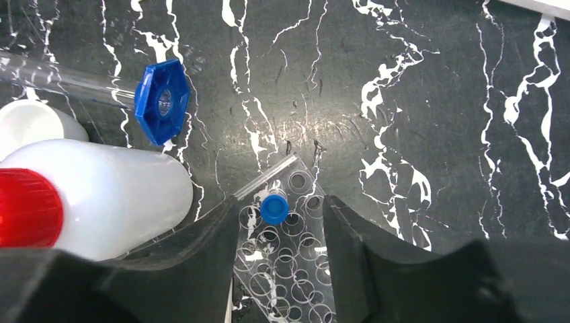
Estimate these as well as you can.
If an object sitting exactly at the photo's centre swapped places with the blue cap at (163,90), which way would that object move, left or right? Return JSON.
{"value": "left"}

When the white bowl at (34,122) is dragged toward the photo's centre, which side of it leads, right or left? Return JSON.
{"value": "right"}

